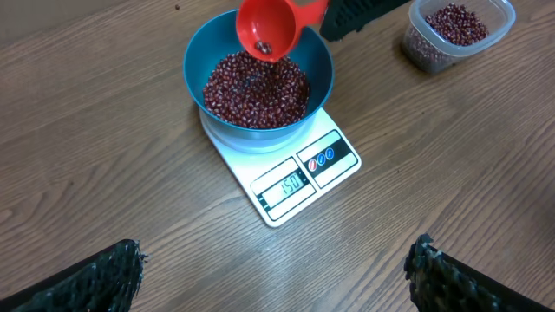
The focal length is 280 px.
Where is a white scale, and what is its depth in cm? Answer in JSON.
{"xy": [288, 169], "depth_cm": 35.6}
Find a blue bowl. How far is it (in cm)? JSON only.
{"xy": [214, 42], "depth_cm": 34.5}
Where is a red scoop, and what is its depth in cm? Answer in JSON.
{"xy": [272, 20], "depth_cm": 27.1}
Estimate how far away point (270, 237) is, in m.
0.344
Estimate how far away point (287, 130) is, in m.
0.301
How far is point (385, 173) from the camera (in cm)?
39.0
